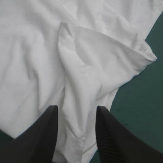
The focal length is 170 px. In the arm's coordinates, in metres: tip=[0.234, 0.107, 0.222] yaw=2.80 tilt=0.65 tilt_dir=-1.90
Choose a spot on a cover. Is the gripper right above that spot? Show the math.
Cover: pixel (83, 79)
Spot straight below the gripper: (76, 120)
Offset right in the image ~ 0.010 m
Offset up in the image ~ 0.056 m
Image right, in the arm's axes = (cos(yaw), sin(yaw)) = (cos(2.80), sin(2.80)) = (-0.942, 0.335)
Image up, in the arm's axes = (-sin(yaw), cos(yaw)) = (-0.335, -0.942)
Move = offset right * image right + offset up * image up = 0.010 * (-0.942, 0.335) + 0.056 * (-0.335, -0.942) = (-0.028, -0.049) m
Goal = tip + move = (0.234, 0.107) + (-0.028, -0.049) = (0.206, 0.058) m
Length of the move = sqrt((-0.028)**2 + (-0.049)**2) = 0.056 m
Lined up (within 0.02 m)? 0.056 >= 0.02, so no
